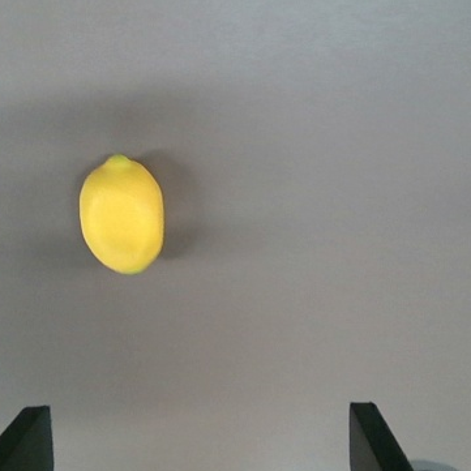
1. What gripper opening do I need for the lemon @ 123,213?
Roughly 0.06 m.
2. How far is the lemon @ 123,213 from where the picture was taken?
The depth is 0.36 m.
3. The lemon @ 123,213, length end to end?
Somewhere around 0.09 m.
